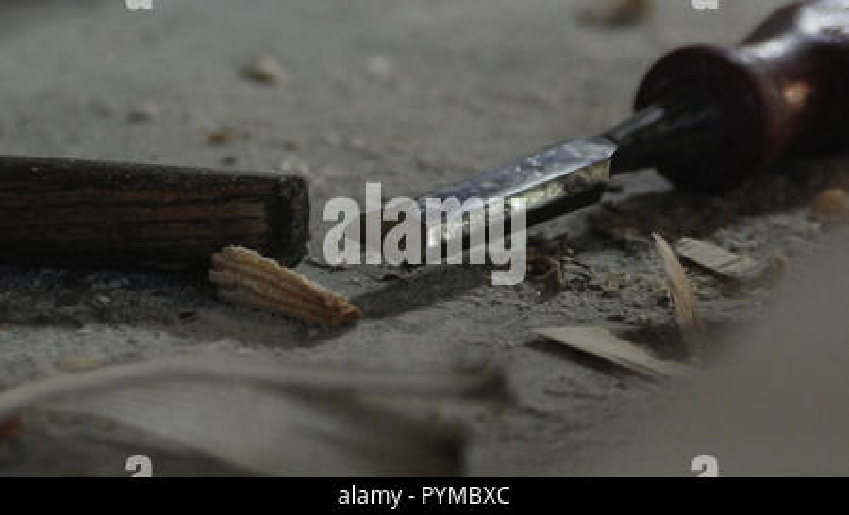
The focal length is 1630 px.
Query: Give me the width of the chisel metal blade, please.
Result: Around 17mm, I'd say.
Query: How far does the camera sit from the wood chip at <614, 351>?
Result: The camera is 395mm from the wood chip at <614, 351>.
Query: Report the depth value at the chisel metal blade.
Result: Roughly 428mm.
